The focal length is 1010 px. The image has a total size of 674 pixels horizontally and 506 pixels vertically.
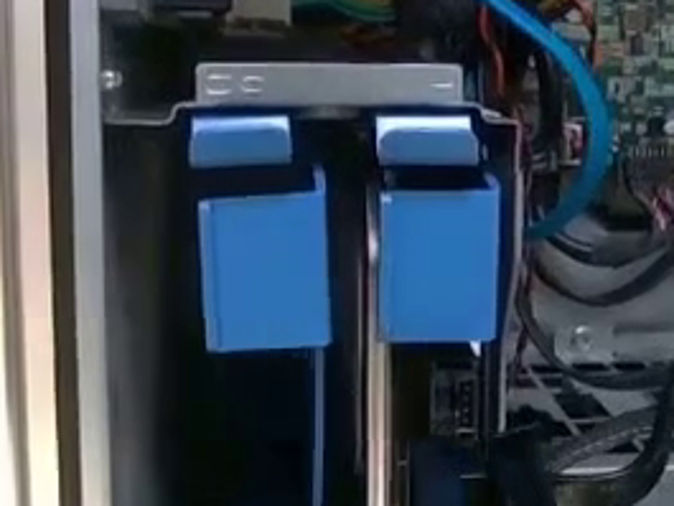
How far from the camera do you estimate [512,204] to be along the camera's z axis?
173 mm

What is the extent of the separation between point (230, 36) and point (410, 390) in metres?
0.082

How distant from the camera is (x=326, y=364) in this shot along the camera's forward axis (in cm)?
20.5

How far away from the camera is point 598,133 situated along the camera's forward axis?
0.663 feet

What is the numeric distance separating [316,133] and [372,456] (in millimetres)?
59

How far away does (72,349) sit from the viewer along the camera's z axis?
0.159m

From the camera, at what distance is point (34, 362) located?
1.049 feet

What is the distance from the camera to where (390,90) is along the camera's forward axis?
0.165 meters

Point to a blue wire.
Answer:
[565, 57]

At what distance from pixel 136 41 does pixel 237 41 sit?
4.4 cm

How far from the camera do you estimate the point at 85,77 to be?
0.498 feet

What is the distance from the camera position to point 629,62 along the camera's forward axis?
30.1 cm

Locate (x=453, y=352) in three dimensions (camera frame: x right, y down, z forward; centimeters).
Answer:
(2.1, 1.7, 17.8)

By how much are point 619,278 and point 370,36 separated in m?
0.129

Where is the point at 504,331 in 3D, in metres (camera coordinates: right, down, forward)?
(0.029, 0.014, 0.177)
